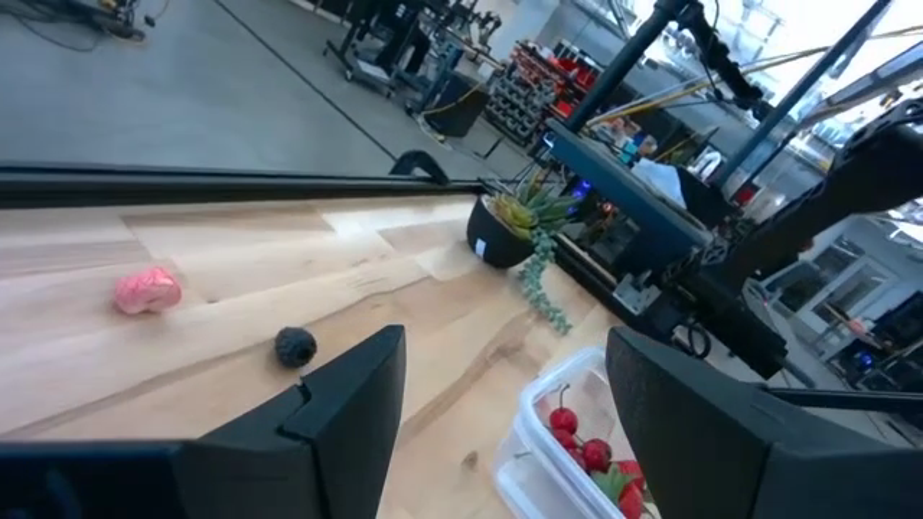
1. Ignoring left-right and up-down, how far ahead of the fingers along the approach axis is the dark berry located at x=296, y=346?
Approximately 14.8 centimeters
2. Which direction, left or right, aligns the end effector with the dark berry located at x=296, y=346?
Left
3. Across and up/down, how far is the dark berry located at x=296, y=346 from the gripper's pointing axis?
11.2 centimeters left; 8.6 centimeters down
